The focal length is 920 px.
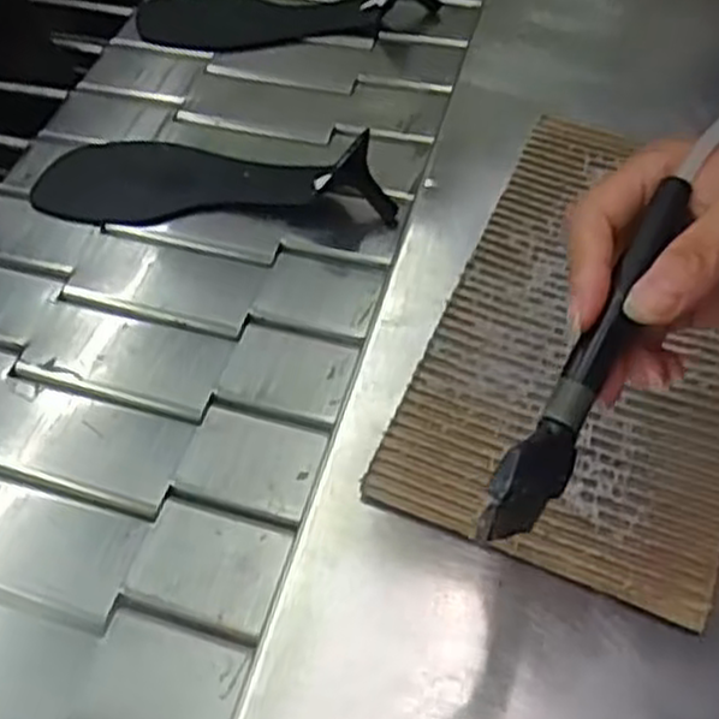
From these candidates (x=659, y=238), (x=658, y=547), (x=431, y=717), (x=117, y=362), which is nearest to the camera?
(x=659, y=238)

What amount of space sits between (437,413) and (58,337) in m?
0.251

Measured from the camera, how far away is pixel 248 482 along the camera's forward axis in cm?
51.0

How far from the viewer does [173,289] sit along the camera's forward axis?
59.6cm

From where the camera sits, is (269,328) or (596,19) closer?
(269,328)

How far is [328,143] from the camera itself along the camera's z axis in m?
0.693

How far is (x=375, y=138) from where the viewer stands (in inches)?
26.85

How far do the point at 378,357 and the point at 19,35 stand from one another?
46.7 cm

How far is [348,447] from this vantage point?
1.547 feet

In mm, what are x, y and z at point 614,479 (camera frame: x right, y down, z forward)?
(123, 57, 461)

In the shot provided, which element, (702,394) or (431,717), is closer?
(431,717)

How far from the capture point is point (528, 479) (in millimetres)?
306

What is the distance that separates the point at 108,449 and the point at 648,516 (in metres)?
0.289

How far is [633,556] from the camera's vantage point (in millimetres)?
436

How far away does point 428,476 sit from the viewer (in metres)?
0.461

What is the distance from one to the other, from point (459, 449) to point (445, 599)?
79 millimetres

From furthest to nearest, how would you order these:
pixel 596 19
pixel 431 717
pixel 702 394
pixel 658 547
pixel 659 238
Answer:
pixel 596 19, pixel 702 394, pixel 658 547, pixel 431 717, pixel 659 238

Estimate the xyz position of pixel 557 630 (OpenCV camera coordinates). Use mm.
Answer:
(86, 118, 420)

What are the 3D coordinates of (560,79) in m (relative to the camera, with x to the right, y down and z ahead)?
(0.143, -0.199, 0.656)

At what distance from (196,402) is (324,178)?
0.610 feet

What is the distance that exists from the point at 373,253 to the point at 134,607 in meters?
0.281

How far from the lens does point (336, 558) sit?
0.436 metres

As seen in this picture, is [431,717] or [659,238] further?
[431,717]
